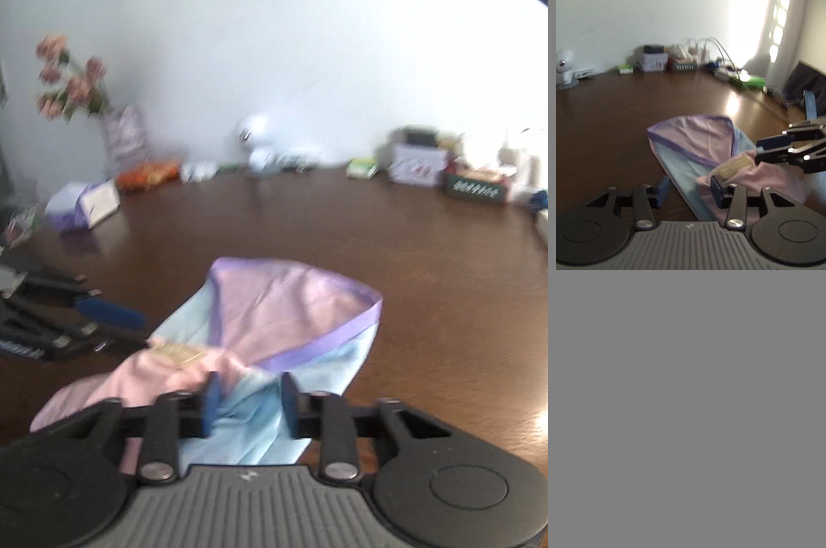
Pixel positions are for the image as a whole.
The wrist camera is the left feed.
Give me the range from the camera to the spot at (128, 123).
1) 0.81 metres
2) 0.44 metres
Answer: 1
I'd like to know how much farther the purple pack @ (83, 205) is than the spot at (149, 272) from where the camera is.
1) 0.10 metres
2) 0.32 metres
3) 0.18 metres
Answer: 3
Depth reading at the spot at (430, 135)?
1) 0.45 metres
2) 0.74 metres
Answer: 1
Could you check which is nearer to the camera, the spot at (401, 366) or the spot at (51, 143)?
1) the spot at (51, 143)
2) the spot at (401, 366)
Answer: 2
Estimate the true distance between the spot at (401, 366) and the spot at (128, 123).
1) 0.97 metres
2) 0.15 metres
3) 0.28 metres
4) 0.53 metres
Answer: 1
